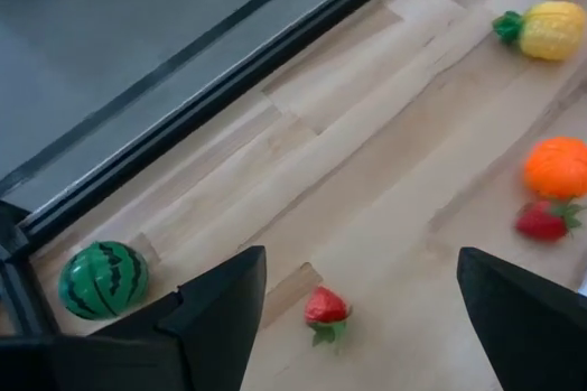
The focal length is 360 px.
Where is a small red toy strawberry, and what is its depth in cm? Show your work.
Position in the image: (547, 221)
Opposite edges: (555, 241), (558, 202)
Span in the image = sqrt((558 - 555)^2 + (241 - 202)^2) = 39 px
Real span: about 3.0 cm
Distance from the camera = focal length * real span / span in the image = 360 * 3.0 / 39 = 27.7 cm
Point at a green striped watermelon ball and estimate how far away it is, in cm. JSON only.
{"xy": [104, 275], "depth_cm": 27.2}
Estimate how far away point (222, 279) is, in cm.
8.1
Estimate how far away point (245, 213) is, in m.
0.336
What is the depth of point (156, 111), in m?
1.536
